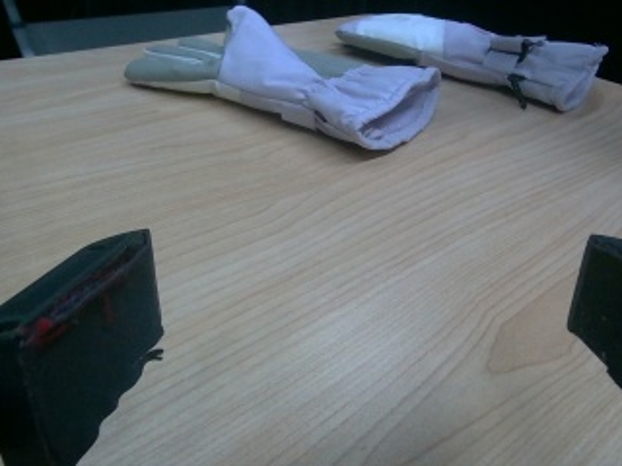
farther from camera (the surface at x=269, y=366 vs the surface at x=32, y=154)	the surface at x=32, y=154
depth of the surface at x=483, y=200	9.2 inches
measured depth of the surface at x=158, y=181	9.5 inches
